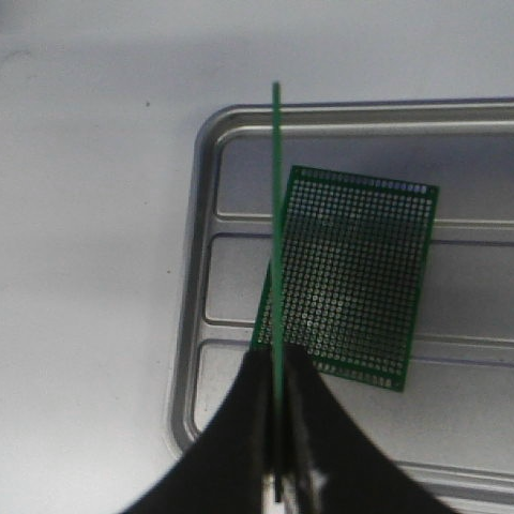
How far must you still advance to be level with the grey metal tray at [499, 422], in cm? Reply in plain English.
For the fingertips to be even with the grey metal tray at [499, 422], the arm must advance 5.5 cm.
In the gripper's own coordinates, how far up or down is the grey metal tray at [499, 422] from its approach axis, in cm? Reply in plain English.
The up/down move of the end effector in its own frame that lines it up with the grey metal tray at [499, 422] is 5.3 cm down.
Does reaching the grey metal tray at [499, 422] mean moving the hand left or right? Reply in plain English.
Measured against the claw, the grey metal tray at [499, 422] lies right.
